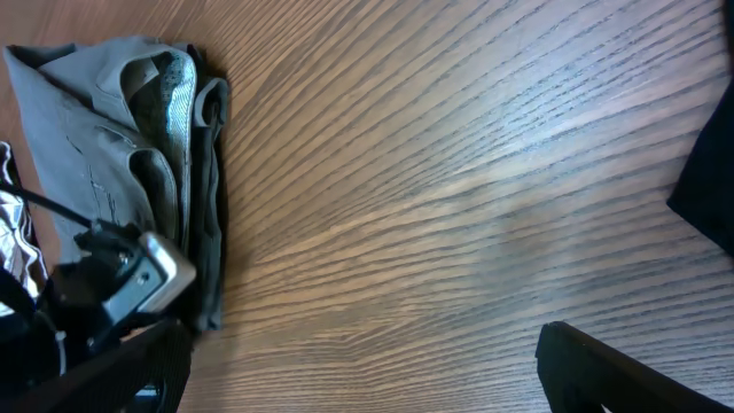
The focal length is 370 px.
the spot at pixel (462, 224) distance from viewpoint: 206 mm
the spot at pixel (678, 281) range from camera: 159 mm
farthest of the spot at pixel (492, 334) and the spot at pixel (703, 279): the spot at pixel (492, 334)
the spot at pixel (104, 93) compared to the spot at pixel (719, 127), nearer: the spot at pixel (719, 127)
